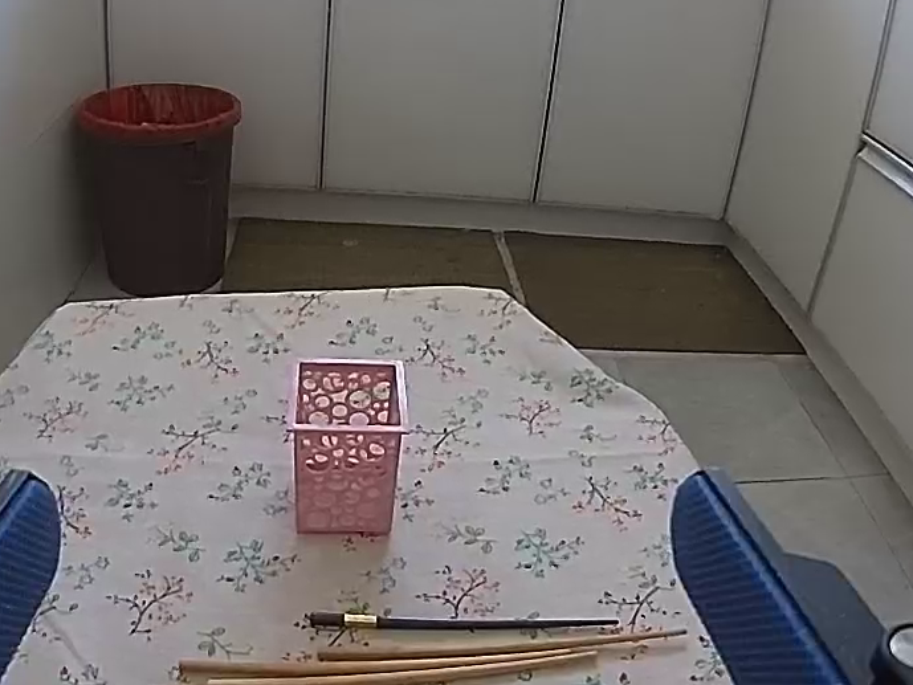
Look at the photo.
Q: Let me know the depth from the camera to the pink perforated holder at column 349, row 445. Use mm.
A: Looks like 513 mm.
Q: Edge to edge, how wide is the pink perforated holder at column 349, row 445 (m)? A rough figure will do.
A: 0.07 m wide.
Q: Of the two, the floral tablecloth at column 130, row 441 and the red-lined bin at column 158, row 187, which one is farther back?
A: The red-lined bin is deeper.
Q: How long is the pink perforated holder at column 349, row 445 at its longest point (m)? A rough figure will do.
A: 0.13 m, roughly.
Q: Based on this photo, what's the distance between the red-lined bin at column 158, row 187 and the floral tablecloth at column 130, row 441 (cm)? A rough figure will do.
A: ~65 cm
